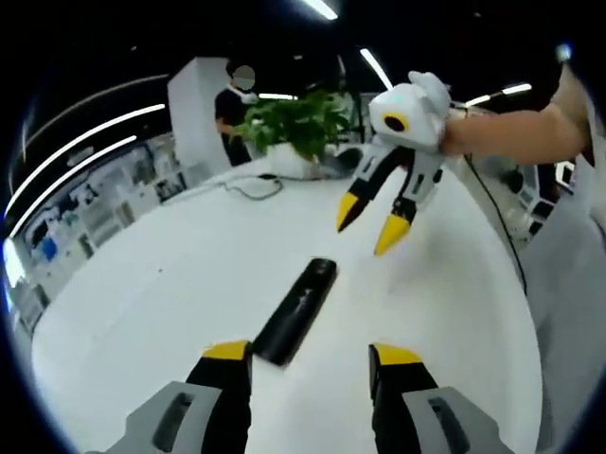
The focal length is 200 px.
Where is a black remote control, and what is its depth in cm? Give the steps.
Pixel: (295, 312)
Edges: (282, 300), (314, 320)
Apparent size = √((314 − 282)² + (320 − 300)²) = 38 px
Physical size ≈ 4.3 cm
Depth = focal length × physical size / apparent size = 200 × 4.3 / 38 = 22.6 cm
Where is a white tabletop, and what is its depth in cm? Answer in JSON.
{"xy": [170, 283], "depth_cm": 28.5}
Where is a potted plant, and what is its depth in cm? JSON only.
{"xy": [294, 123], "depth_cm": 51.4}
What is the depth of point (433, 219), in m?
0.355
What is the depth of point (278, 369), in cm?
16.5
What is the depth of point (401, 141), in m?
0.193
